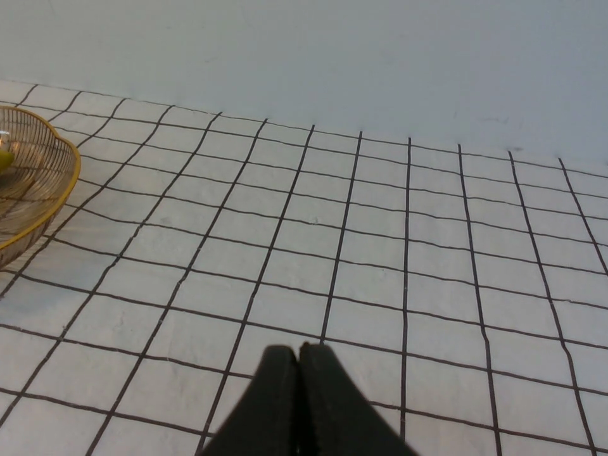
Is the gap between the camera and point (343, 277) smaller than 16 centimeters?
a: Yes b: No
b
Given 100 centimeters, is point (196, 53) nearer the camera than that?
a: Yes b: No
a
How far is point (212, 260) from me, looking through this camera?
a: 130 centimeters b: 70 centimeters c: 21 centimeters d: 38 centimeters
d
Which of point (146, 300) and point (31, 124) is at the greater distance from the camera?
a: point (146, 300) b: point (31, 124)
b
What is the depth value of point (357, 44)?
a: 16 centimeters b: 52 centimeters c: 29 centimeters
b
